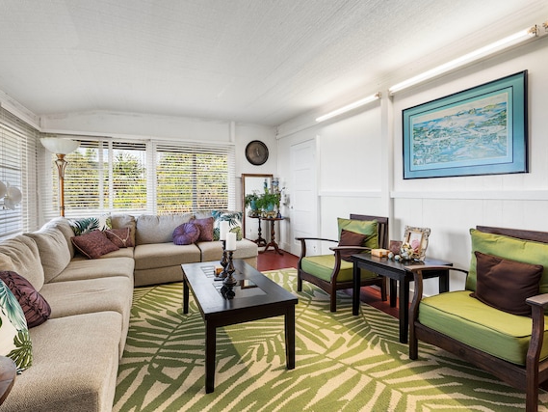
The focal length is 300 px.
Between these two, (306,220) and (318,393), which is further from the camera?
(306,220)

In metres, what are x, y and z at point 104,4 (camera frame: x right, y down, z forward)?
(-1.18, -1.40, 2.05)

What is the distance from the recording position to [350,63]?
315 cm

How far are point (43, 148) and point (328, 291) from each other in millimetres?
4698

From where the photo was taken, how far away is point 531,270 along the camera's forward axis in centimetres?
193

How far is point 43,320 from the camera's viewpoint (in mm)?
1715

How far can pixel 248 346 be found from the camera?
237 cm

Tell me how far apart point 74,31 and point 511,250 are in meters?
3.67

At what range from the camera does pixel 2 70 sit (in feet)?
9.18

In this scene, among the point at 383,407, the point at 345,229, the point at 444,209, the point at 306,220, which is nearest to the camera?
the point at 383,407

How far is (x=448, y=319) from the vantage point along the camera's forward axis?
6.39ft

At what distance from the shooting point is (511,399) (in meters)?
1.80

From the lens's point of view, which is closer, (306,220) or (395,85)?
(395,85)

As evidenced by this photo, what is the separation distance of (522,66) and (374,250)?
1.92 meters

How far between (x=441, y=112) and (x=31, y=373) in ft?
11.7

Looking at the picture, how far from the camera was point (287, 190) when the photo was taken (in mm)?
5967

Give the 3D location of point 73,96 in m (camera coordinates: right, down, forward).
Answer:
(-2.66, -1.46, 3.91)

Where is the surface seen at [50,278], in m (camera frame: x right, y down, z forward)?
(-1.99, 0.64, 2.62)

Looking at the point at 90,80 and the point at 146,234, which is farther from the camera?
the point at 146,234

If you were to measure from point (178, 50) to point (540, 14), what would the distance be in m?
2.89

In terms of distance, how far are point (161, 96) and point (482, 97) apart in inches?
149

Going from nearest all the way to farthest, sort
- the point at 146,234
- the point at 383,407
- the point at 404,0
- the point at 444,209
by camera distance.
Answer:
the point at 383,407, the point at 404,0, the point at 444,209, the point at 146,234

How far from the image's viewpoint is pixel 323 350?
7.62ft
